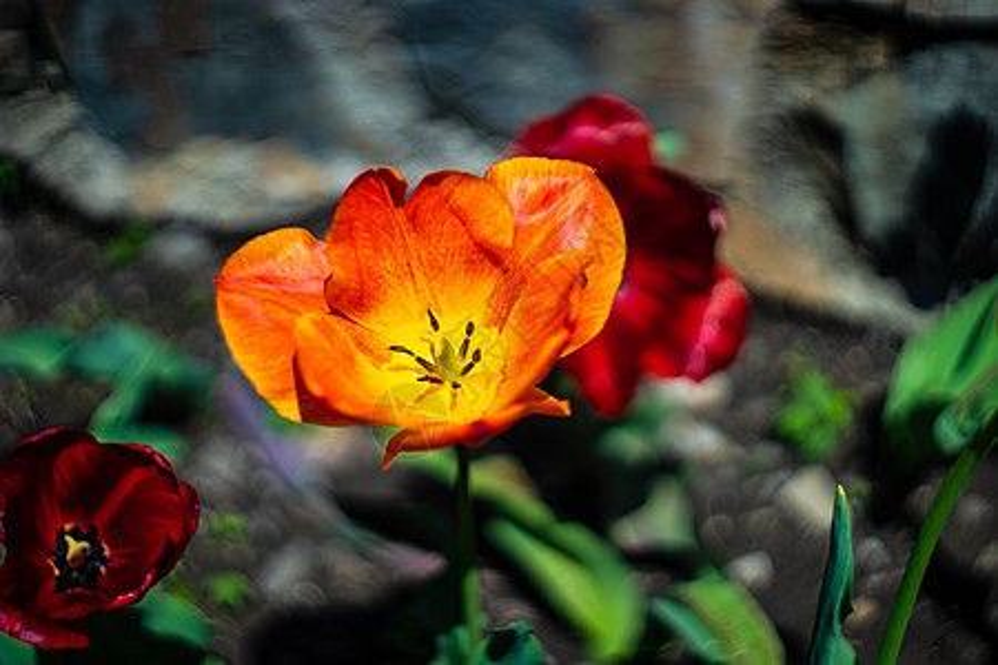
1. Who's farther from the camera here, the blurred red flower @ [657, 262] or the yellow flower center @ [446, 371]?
the blurred red flower
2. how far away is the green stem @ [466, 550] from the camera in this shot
roughly 36.5cm
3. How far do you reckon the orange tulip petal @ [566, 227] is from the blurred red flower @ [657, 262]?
roughly 9.5cm
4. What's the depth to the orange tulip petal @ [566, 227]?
roughly 32.0cm
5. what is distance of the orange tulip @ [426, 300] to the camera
roughly 34.2cm
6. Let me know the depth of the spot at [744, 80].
roughly 59.1cm
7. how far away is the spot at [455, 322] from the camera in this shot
roughly 34.5cm
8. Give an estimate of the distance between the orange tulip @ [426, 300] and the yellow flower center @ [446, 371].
roughly 1.7cm
